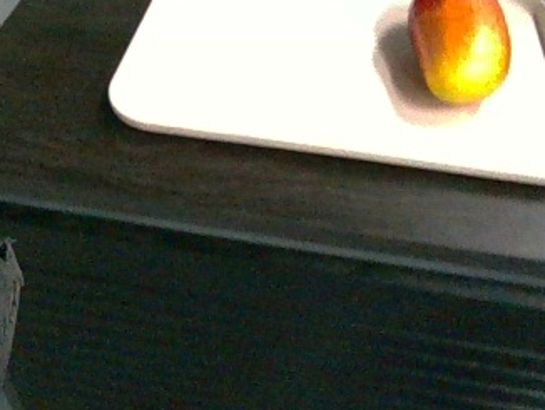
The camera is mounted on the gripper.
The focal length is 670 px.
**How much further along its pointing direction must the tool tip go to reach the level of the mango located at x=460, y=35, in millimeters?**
312

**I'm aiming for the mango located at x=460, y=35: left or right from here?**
right

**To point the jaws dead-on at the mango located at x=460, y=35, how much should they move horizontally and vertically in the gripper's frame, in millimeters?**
right by 142, down by 104

